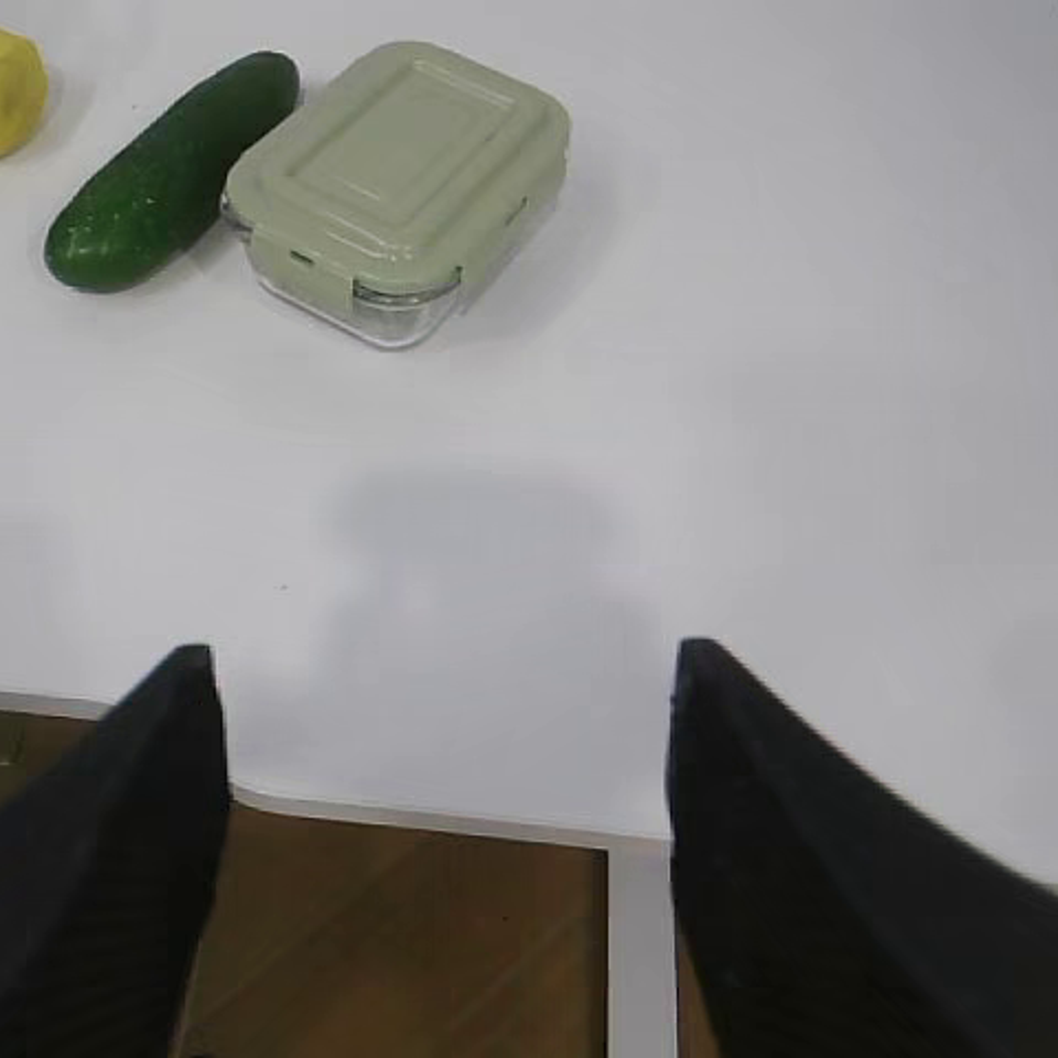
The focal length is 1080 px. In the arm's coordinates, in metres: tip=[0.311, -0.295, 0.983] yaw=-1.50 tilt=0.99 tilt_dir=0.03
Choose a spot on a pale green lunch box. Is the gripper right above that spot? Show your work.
Pale green lunch box: pixel (389, 199)
Spot straight below the gripper: (380, 993)
Gap right in the picture ~ -0.005 m
Gap up in the picture ~ 0.272 m
Picture right, in the arm's axes = (cos(yaw), sin(yaw)) = (cos(-1.50), sin(-1.50)) = (0.071, -0.997)
Picture up, in the arm's axes = (-sin(yaw), cos(yaw)) = (0.997, 0.071)
Move = gap right * picture right + gap up * picture up = -0.005 * (0.071, -0.997) + 0.272 * (0.997, 0.071) = (0.271, 0.024) m
Target = tip + move = (0.311, -0.295) + (0.271, 0.024) = (0.582, -0.271) m
Length of the move = sqrt(0.271**2 + 0.024**2) = 0.272 m
Lined up (within 0.02 m)? 0.272 >= 0.02, so no
